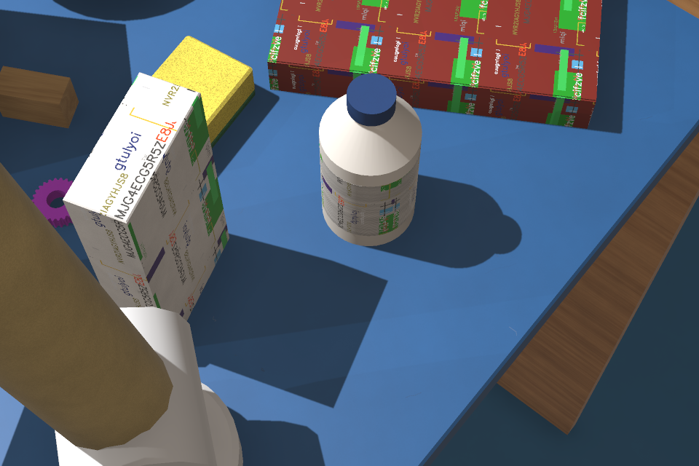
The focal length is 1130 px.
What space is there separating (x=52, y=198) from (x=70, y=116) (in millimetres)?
69

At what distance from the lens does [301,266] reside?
778 millimetres

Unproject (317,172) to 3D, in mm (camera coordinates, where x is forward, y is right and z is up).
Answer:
(814, -23, 44)

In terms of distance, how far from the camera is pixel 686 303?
1757mm

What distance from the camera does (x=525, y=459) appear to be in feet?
5.38

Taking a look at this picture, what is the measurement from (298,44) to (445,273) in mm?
201

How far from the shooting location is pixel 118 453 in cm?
56.7

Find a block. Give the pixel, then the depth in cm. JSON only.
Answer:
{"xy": [37, 97], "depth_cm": 80.8}

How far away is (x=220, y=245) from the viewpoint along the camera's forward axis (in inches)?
30.43

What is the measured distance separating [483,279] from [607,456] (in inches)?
37.71

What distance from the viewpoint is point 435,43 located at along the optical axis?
825 millimetres

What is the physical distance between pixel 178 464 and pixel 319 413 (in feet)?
0.54

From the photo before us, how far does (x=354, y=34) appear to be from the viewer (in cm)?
82.9

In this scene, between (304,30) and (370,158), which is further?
(304,30)

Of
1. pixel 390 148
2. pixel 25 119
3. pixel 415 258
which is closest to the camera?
pixel 390 148

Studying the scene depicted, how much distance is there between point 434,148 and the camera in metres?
0.82

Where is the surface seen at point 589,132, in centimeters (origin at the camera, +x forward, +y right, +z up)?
(83.0, 17.6, 7.4)

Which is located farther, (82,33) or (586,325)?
(586,325)
